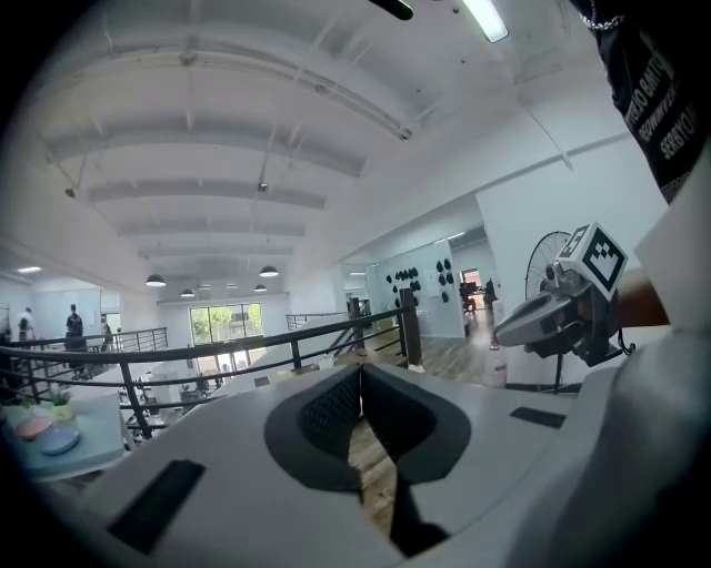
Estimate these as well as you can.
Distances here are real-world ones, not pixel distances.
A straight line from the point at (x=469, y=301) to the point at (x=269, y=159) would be 7.35 m long.
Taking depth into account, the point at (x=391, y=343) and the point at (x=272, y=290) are 5.59 m apart.
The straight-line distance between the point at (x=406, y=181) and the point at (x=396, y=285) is 3.18 m.
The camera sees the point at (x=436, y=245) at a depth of 3.82 m.
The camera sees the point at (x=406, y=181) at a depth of 2.13 m.
